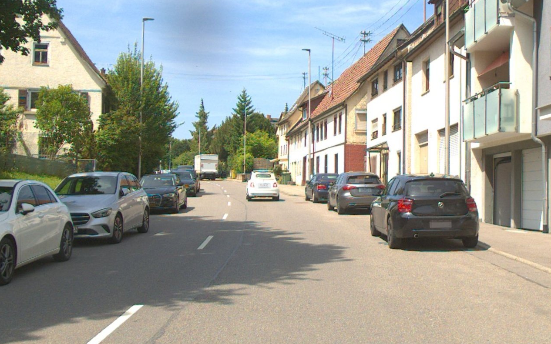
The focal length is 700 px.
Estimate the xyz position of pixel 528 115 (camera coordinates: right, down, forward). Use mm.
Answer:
(6776, -1457, 18403)

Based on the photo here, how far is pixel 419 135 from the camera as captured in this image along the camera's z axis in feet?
104

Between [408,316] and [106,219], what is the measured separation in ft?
30.9

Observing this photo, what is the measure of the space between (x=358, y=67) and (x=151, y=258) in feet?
129

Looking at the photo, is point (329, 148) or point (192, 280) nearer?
point (192, 280)

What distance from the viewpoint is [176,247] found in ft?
49.3

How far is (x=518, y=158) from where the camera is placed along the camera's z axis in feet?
66.8

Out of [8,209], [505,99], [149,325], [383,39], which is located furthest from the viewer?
[383,39]

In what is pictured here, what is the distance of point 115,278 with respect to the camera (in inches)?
423

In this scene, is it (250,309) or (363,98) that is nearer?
(250,309)

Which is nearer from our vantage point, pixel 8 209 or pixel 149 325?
pixel 149 325

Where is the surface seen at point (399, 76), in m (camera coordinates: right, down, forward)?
(6.32, -4.62, 35.37)

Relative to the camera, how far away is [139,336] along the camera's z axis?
6.75 m

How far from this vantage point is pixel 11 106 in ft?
132

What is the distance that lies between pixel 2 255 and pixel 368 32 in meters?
44.6

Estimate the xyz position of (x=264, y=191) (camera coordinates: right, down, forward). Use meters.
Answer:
(-0.51, 0.93, 35.10)

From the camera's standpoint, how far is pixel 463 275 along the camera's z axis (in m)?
10.3

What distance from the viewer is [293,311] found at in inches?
309

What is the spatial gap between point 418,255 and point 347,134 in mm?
31320

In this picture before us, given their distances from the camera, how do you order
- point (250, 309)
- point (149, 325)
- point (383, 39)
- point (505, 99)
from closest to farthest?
point (149, 325)
point (250, 309)
point (505, 99)
point (383, 39)

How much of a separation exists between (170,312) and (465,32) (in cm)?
1684

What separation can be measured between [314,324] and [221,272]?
13.4 feet

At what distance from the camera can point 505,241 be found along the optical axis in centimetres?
1476
